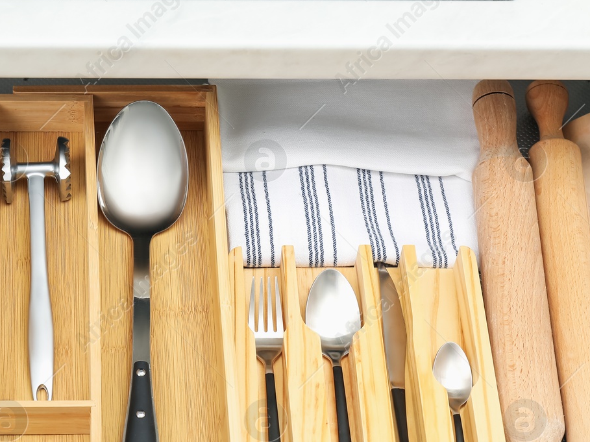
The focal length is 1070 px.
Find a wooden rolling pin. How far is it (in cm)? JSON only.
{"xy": [572, 285], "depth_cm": 84.9}
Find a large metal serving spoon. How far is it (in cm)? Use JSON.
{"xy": [141, 214], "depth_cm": 93.1}
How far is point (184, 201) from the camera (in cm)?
94.2
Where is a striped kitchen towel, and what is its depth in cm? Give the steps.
Position in the image: (347, 215)
Edges: (227, 213), (474, 219)
Size in pixels = sqrt((474 - 227)**2 + (219 - 213)**2) = 247 px
Actual size ~ 21.4 cm
Depth = focal length * actual size / size in pixels = 1070 * 21.4 / 247 = 92.7 cm
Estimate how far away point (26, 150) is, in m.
0.990
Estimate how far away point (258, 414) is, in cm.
86.3
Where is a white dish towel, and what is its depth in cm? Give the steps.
Position in the image: (348, 169)
Edges: (224, 165), (471, 173)
Size in pixels = sqrt((471 - 224)**2 + (173 - 165)**2) = 247 px
Actual size ~ 22.0 cm
Depth = focal length * actual size / size in pixels = 1070 * 22.0 / 247 = 95.3 cm
